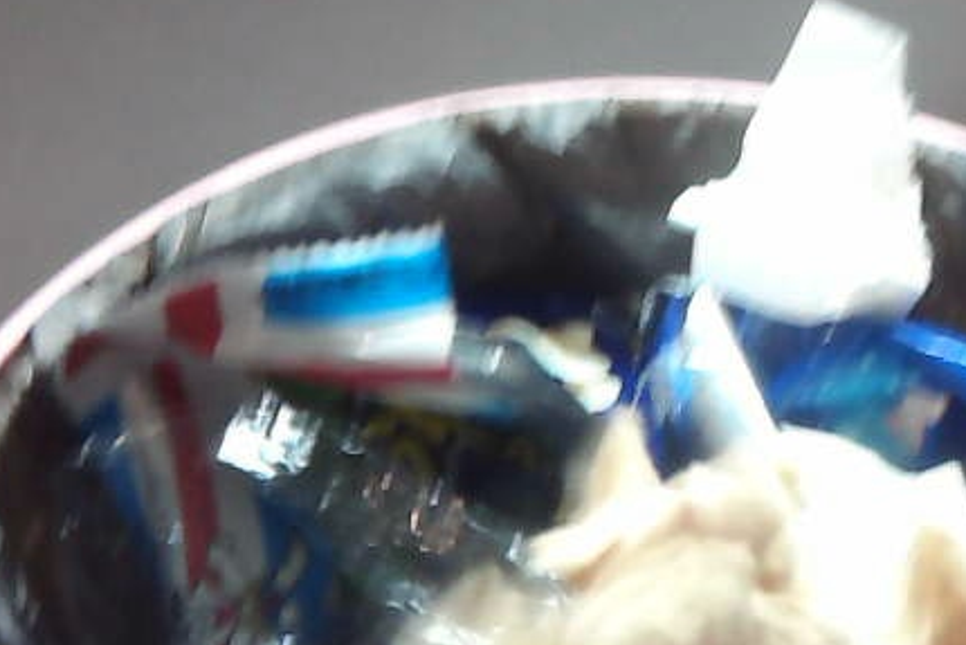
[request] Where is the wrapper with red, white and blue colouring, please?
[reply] It is inside the bin-like container, towards the left.
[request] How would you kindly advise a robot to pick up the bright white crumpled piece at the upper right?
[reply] Please pinch it gently from above, since it looks light and thin and could tear.
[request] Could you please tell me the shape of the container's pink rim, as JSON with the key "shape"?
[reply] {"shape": "curved"}
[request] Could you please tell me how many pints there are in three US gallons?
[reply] There are 24 US pints in three US gallons.
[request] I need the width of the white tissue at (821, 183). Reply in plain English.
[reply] The white tissue at (821, 183) is approximately 50mm in width.
